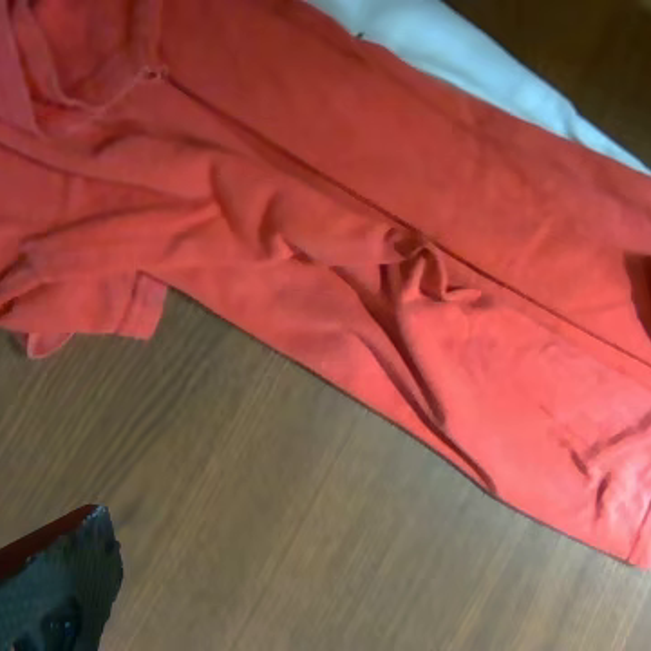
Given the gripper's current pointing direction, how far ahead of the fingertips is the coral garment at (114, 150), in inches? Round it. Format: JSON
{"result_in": 8}
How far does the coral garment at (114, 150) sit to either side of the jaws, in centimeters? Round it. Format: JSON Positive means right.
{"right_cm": -13}
